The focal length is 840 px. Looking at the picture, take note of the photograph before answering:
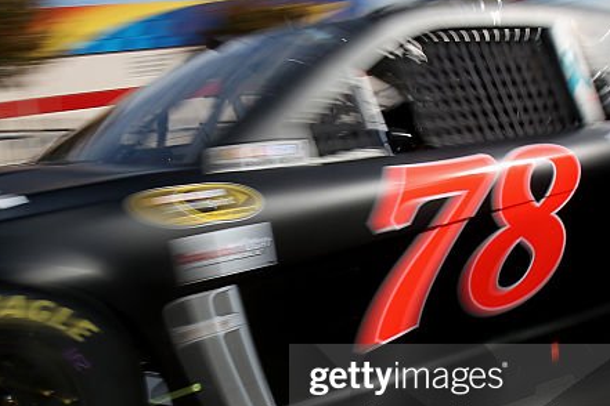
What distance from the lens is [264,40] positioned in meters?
2.84

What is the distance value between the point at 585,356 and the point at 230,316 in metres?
1.32

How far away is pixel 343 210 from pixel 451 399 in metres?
0.66

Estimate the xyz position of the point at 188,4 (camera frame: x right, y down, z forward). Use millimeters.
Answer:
(-4174, -7070, 29996)

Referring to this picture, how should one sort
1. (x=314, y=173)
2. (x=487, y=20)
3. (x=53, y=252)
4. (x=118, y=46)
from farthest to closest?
1. (x=118, y=46)
2. (x=487, y=20)
3. (x=314, y=173)
4. (x=53, y=252)

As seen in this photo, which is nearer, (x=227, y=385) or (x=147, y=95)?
(x=227, y=385)

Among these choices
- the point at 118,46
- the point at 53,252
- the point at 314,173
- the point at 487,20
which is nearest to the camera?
the point at 53,252

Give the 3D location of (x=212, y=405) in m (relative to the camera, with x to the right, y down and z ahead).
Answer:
(-0.23, 0.50, 2.04)

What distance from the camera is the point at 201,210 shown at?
6.86 feet

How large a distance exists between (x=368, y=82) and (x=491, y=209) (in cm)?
50

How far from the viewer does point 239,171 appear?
2.22 m

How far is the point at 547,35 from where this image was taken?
2987 millimetres

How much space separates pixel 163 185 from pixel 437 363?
0.93 m

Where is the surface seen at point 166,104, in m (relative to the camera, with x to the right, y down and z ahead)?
(-0.46, -0.33, 2.74)

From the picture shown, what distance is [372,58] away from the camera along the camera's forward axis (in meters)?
2.55

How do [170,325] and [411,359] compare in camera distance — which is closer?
[170,325]

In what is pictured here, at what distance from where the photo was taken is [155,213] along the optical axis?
2038 millimetres

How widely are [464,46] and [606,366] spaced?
1.23m

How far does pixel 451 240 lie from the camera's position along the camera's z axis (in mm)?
2431

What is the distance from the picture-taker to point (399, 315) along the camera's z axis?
234 centimetres

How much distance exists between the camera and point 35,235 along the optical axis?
6.12 ft

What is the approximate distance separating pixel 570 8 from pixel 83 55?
1086 inches
